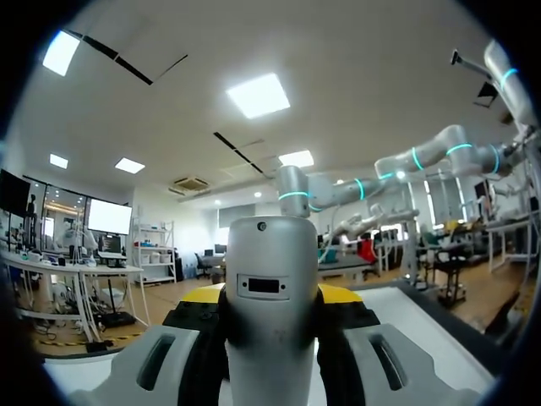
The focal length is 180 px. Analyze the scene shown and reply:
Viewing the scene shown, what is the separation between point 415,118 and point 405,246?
2.035 meters

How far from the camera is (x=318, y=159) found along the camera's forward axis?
349.0 centimetres

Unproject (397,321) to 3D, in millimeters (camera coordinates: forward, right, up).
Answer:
(292, 298, -273)

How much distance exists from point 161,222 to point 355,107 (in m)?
5.284

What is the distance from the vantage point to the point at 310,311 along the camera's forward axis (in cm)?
7.7

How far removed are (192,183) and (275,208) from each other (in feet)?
8.266

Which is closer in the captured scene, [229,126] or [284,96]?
[284,96]

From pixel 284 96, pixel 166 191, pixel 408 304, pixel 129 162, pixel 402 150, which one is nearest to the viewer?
pixel 408 304

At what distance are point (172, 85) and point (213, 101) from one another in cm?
57.6

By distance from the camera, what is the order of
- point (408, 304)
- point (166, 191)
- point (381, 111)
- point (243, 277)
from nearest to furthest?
point (243, 277) < point (408, 304) < point (381, 111) < point (166, 191)

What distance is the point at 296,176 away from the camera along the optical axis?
1.925 ft

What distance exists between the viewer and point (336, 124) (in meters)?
2.403

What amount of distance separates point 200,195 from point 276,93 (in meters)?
3.939

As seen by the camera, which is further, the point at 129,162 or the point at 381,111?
the point at 129,162

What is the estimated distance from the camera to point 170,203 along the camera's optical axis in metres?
4.804

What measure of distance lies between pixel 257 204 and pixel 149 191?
3371 mm

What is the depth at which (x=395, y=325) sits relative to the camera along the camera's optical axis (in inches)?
11.10

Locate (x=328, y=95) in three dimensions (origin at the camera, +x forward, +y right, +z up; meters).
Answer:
(1.814, 0.661, 1.408)

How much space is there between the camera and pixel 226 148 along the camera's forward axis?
2880 mm

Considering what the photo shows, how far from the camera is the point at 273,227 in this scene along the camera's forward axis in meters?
0.079

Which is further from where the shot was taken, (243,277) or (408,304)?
(408,304)

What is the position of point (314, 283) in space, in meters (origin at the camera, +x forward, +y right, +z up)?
(0.082, 0.020, -0.037)

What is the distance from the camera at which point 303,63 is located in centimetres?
136.9
